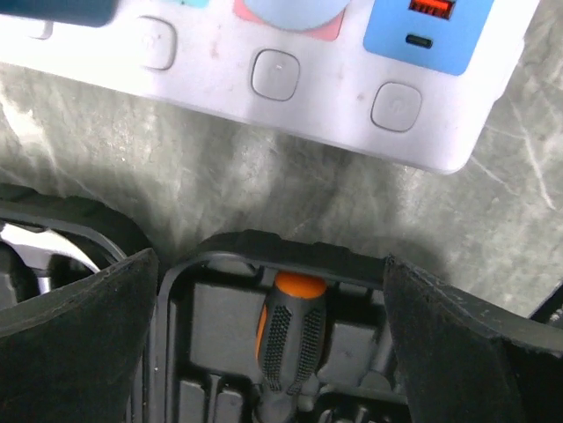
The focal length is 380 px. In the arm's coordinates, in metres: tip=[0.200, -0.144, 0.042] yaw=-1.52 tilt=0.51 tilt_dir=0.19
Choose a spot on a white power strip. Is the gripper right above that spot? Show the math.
White power strip: at (381, 84)
Going straight down, the gripper lands at: (273, 246)
Error right in the picture ~ 0.036 m
Error up in the picture ~ 0.065 m
Picture right, in the arm's axes = (cos(yaw), sin(yaw)) = (cos(-1.52), sin(-1.52)) = (0.051, -0.999)
Picture up, in the arm's axes = (-sin(yaw), cos(yaw)) = (0.999, 0.051)
Move = error right * picture right + error up * picture up = 0.036 * (0.051, -0.999) + 0.065 * (0.999, 0.051) = (0.067, -0.033) m
Goal = tip + move = (0.200, -0.144) + (0.067, -0.033) = (0.267, -0.177) m
Distance to move = sqrt(0.067**2 + (-0.033)**2) = 0.075 m
Lined up (within 0.02 m)? 0.075 >= 0.02, so no
